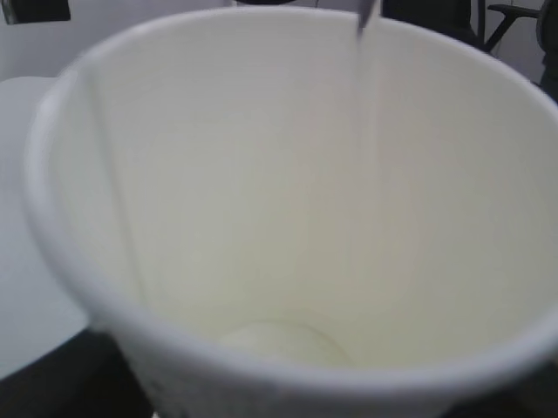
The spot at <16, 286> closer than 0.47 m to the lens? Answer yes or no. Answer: yes
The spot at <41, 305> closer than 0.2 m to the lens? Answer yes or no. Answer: no
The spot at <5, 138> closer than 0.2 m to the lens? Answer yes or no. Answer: no
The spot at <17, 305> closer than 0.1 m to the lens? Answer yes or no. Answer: no
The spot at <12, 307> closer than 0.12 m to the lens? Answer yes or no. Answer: no
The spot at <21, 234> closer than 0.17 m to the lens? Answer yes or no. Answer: no
